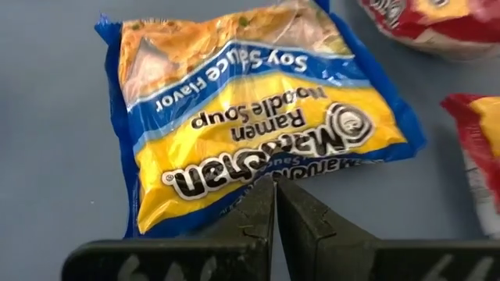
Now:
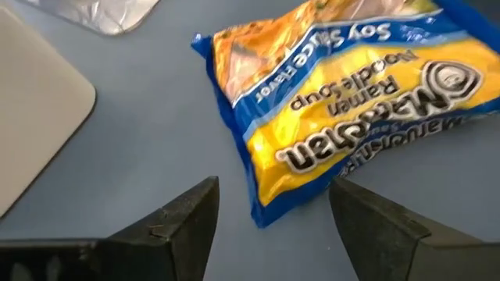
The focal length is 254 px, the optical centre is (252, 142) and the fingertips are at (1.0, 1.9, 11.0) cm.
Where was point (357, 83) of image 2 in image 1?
[267, 110]
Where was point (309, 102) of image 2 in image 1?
[212, 122]
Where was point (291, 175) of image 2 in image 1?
[177, 200]
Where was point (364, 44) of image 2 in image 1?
[280, 72]
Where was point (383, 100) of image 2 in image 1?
[288, 132]
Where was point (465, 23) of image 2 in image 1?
[370, 73]
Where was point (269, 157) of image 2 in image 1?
[155, 177]
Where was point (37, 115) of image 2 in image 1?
out of view
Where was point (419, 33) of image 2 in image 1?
[332, 73]
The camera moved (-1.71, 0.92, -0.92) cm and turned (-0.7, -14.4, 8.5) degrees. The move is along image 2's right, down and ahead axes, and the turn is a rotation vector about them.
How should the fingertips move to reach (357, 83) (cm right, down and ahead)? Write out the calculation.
Same point in image 1: (267, 110)
Lens distortion: small
With the camera's turn undone = (267, 110) rotated by (0.7, 14.4, -8.5) degrees = (328, 98)
Disparity in x = 328 - 357 = -29 px
Pixels from centre = 328 - 252 = 76 px
Depth = (focal length · move right - pixels from centre · move ahead) / disparity = (254 · (-1.71) - 76 · (-0.92)) / (-29) = (-434.34 - (-69.92)) / (-29) = -364.42 / (-29) = 12.6 cm
Right of the camera = (x - centre x) · depth / focal length = (357 - 252) · 12.6 / 254 = 5.2 cm
Down from the camera = (y - centre y) · depth / focal length = (83 - 142) · 12.6 / 254 = -2.9 cm
Offset = (right, down, depth) - fingertips = (5.2, -2.9, 12.6) - (1.0, 1.9, 11.0) = (4.2, -4.8, 1.6) cm
Is that point where the fingertips would close? no
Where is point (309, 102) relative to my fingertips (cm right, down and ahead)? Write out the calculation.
Same point in image 1: (212, 122)
Lens distortion: small
With the camera's turn undone = (212, 122) rotated by (0.7, 14.4, -8.5) degrees = (273, 120)
Disparity in x = 273 - 309 = -36 px
Pixels from centre = 273 - 252 = 21 px
Depth = (focal length · move right - pixels from centre · move ahead) / disparity = (254 · (-1.71) - 21 · (-0.92)) / (-36) = (-434.34 - (-19.32)) / (-36) = -415.02 / (-36) = 11.5 cm
Right of the camera = (x - centre x) · depth / focal length = (309 - 252) · 11.5 / 254 = 2.6 cm
Down from the camera = (y - centre y) · depth / focal length = (102 - 142) · 11.5 / 254 = -1.8 cm
Offset = (right, down, depth) - fingertips = (2.6, -1.8, 11.5) - (1.0, 1.9, 11.0) = (1.6, -3.7, 0.5) cm
Is that point where the fingertips would close? no
